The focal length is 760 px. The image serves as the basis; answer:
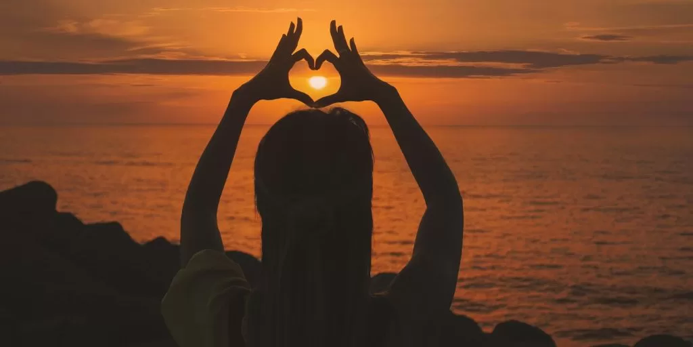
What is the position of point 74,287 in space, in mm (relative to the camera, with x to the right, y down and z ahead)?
(-3313, 1379, 9188)

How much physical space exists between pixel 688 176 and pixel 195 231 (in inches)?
2233

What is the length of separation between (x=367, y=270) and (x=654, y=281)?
20722mm

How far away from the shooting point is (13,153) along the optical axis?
76438 millimetres

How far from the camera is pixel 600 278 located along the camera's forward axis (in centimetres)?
2084

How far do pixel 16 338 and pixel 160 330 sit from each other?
156cm

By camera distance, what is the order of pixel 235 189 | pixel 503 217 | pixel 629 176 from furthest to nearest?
pixel 629 176
pixel 235 189
pixel 503 217

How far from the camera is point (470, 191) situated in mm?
42312

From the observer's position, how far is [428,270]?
6.93ft

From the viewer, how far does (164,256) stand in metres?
11.6

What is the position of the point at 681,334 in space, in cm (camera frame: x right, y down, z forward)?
(702, 337, 1584)

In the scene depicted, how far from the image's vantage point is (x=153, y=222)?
96.3ft

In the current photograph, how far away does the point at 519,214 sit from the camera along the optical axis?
32.6 metres

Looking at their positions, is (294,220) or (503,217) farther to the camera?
(503,217)

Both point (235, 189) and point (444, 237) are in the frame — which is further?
point (235, 189)

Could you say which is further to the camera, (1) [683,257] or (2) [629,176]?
(2) [629,176]

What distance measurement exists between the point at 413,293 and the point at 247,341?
1.55 ft

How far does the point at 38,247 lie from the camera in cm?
1011

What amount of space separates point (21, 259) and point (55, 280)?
23.6 inches

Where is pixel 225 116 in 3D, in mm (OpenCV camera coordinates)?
(-390, -181, 2426)

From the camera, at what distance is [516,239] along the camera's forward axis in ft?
85.4

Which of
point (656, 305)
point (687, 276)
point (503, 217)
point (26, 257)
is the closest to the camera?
point (26, 257)

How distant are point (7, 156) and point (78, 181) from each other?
29.4 metres
